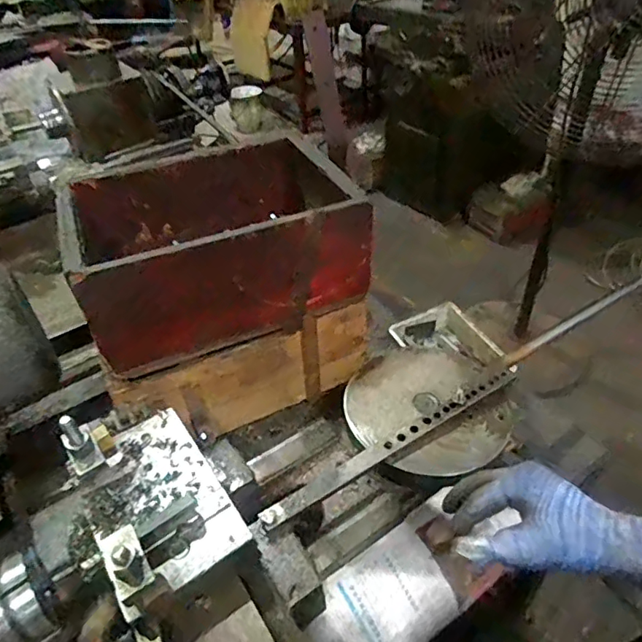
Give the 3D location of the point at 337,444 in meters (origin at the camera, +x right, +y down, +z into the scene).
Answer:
(0.019, 0.145, 0.611)

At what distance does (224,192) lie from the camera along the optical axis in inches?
32.04

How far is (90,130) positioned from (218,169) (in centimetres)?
58.3

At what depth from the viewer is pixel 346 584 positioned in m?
0.566

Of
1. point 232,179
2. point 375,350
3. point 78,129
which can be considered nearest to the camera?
point 232,179

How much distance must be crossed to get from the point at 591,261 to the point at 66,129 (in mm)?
2062

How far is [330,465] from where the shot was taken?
0.606m

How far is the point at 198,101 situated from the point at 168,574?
1.174 meters

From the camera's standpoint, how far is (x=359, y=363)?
787 mm

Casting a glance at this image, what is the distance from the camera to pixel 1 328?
596 mm

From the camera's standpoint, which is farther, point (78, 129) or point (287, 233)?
point (78, 129)

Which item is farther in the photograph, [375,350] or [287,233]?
[375,350]

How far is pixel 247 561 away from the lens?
1.587 ft

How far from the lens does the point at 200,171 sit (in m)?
0.782

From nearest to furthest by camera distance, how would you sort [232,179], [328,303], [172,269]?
[172,269]
[328,303]
[232,179]

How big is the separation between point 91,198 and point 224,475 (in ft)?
1.367

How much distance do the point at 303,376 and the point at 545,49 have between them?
5.603 feet

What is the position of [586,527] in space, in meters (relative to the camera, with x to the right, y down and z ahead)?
(0.190, 0.149, 0.373)

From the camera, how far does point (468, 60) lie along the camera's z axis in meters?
2.034

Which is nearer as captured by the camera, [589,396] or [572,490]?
[572,490]

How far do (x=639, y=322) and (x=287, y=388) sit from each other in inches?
70.57

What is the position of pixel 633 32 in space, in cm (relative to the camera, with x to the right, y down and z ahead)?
(66.1, -61.0, 109.8)

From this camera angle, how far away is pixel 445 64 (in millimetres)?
2164
